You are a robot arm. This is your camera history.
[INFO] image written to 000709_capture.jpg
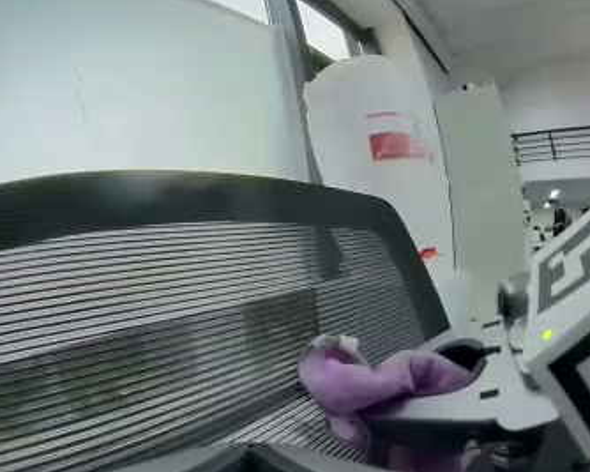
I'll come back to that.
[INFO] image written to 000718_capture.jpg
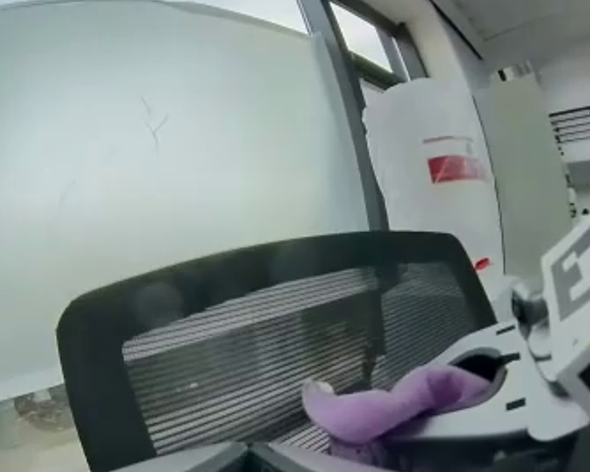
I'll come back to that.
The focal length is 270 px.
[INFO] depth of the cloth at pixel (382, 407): 6 inches.
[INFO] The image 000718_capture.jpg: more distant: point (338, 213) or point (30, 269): Point (338, 213).
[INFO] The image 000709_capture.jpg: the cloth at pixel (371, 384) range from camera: 6 inches.
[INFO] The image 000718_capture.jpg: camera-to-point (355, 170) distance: 50 inches.
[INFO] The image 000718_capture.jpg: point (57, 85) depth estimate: 23 inches.
